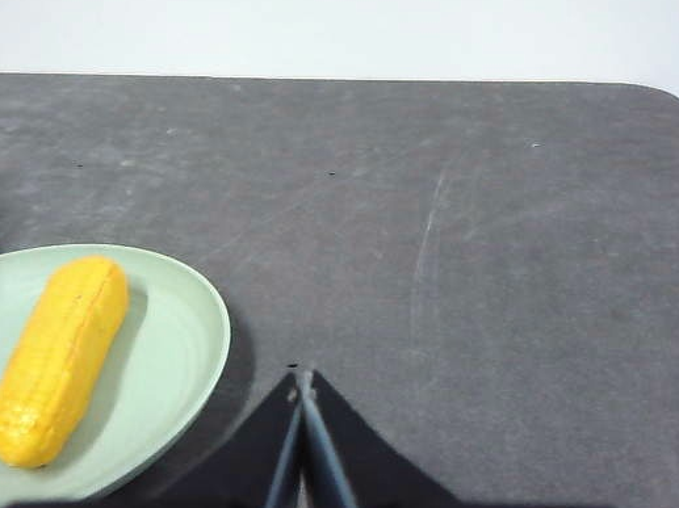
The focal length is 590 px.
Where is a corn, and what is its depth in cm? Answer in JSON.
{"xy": [43, 393], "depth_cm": 24.6}
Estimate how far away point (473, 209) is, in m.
0.45
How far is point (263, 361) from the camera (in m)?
0.31
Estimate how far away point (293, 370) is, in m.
0.31
